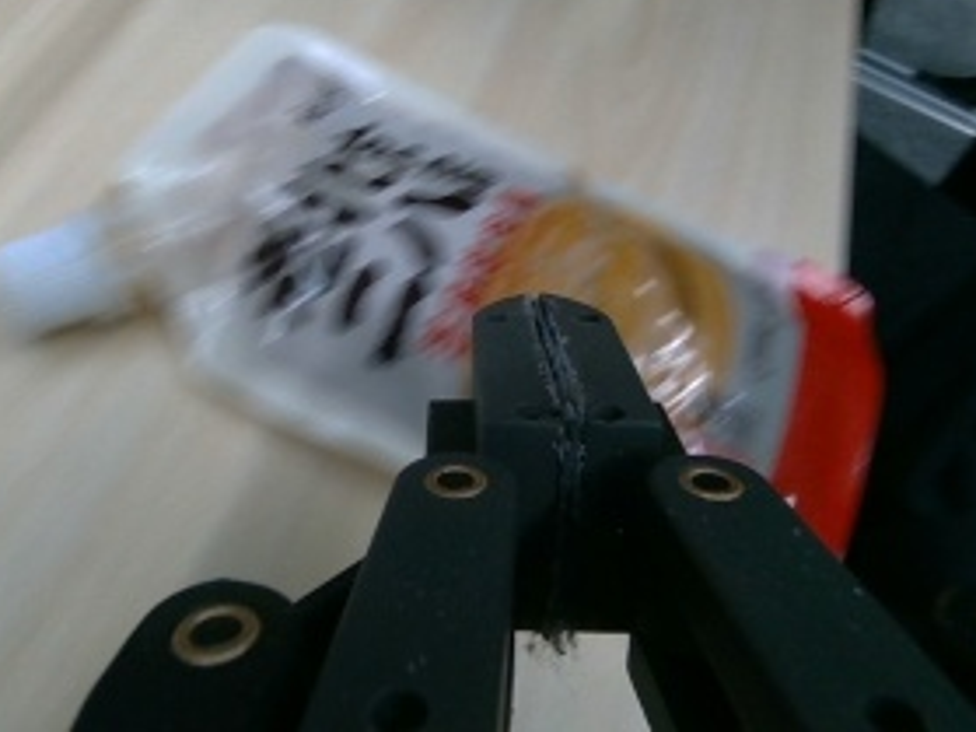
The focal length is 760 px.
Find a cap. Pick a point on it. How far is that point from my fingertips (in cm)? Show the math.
Where the fingertips would meet: pixel (534, 363), depth ≈ 11.4 cm
Cap: pixel (57, 285), depth ≈ 13.9 cm
Forward = object depth - fingertip depth = 13.9 - 11.4 = 2.5 cm
Right of the fingertips ≈ -8.5 cm
Down from the fingertips ≈ -1.3 cm
Distance = √(forward² + right² + down²) = √(2.5² + (-8.5)² + (-1.3)²) = 9.0 cm
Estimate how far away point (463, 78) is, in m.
0.198
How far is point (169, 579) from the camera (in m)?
0.131
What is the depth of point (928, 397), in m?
0.248
